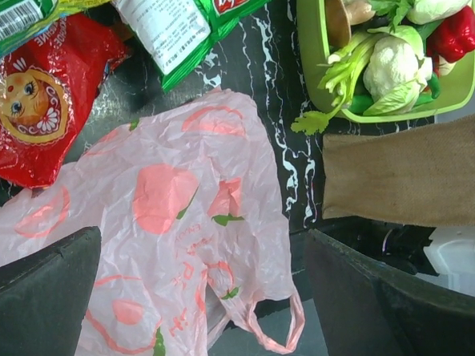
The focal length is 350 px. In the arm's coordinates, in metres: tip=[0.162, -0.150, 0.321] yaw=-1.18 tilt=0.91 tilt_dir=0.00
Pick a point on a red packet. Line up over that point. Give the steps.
Red packet: at (9, 97)
Going straight down, the gripper lands at: (119, 206)
Error right in the picture ≈ -0.086 m
Error up in the picture ≈ 0.097 m
Picture right, in the arm's axes = (cos(yaw), sin(yaw)) = (cos(-1.18), sin(-1.18)) = (0.381, -0.925)
Picture up, in the arm's axes = (-sin(yaw), cos(yaw)) = (0.925, 0.381)
Move = error right · picture right + error up · picture up = -0.086 · (0.381, -0.925) + 0.097 · (0.925, 0.381) = (0.057, 0.117) m
New position = tip + move = (0.162, -0.150) + (0.057, 0.117) = (0.219, -0.033) m
Length of the move = √(0.057² + 0.117²) = 0.130 m
Lined up to begin with (within 0.02 m)? 0.130 ≥ 0.02, so no
